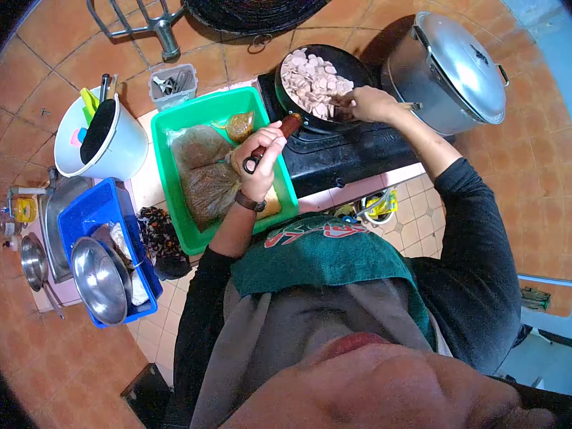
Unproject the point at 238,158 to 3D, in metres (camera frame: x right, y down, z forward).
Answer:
(-0.075, -0.087, 0.330)

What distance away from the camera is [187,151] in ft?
1.726

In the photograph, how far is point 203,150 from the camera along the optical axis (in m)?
0.549

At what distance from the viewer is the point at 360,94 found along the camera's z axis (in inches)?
13.66

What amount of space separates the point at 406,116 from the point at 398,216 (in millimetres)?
1572

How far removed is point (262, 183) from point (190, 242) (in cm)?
29.0

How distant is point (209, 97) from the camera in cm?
51.9

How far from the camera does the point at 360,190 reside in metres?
0.686

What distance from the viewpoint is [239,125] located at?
58.2 cm

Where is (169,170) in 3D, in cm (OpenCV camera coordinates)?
(-30.5, -11.4, 50.7)

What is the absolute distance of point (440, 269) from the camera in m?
0.235

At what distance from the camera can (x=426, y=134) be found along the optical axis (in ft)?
0.958

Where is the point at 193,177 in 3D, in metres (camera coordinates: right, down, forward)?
(-0.250, -0.098, 0.552)

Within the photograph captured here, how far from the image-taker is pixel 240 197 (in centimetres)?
37.3
